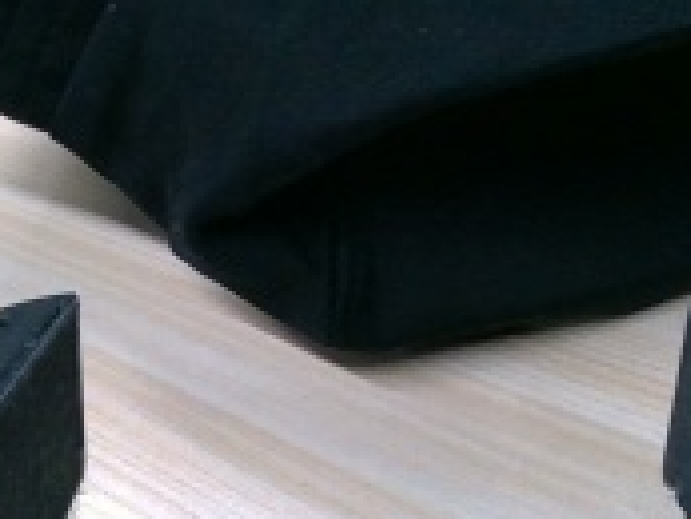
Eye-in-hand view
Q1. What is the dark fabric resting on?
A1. The dark fabric is on a light surface with a wood-like grain.

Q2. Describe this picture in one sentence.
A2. A piece of dark fabric, possibly a garment, lies on a pale surface with wood-like grain, with the dark tips of a gripper at the left and right edges.

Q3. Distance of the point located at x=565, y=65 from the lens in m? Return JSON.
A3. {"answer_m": 0.133}

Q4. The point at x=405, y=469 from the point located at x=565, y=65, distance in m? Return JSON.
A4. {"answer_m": 0.077}

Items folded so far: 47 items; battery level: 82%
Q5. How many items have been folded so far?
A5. 47 items have been folded so far.

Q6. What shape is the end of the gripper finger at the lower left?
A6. Angular, with a pointed top corner

